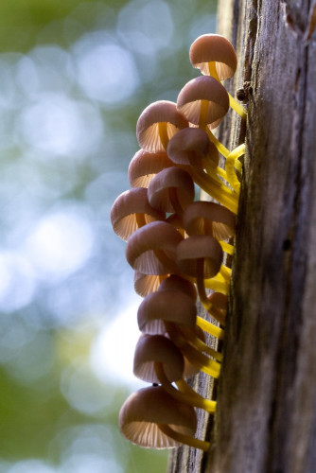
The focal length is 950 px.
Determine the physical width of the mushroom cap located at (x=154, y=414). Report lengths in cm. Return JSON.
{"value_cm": 1.7}
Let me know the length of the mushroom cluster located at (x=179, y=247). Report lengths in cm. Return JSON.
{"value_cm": 9.7}
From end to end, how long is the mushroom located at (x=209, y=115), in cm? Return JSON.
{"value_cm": 3.0}
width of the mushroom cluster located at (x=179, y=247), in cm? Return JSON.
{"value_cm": 2.8}
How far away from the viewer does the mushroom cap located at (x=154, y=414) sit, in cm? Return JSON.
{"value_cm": 20.8}
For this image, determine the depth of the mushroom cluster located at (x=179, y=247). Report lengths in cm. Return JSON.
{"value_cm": 21.2}
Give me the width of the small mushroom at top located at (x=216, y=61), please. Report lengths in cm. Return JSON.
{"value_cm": 1.0}
